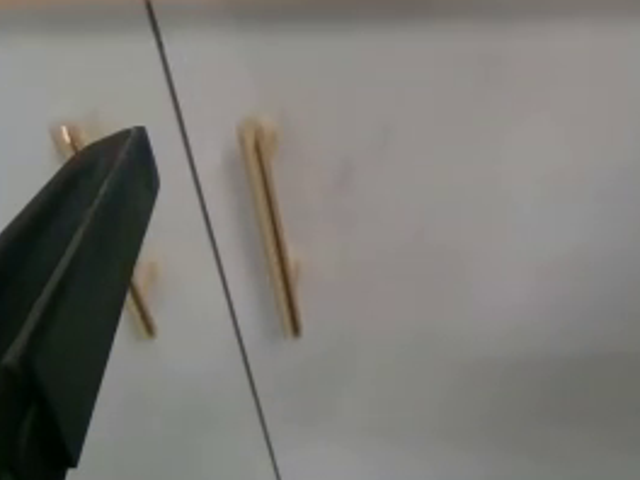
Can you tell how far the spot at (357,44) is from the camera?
roughly 12.9 in

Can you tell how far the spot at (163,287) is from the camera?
roughly 18.4 in

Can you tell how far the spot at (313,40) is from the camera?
roughly 12.8 in

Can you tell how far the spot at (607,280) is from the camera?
roughly 17.5 in

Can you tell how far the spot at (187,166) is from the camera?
roughly 15.2 in

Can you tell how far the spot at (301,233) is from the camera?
roughly 16.7 in

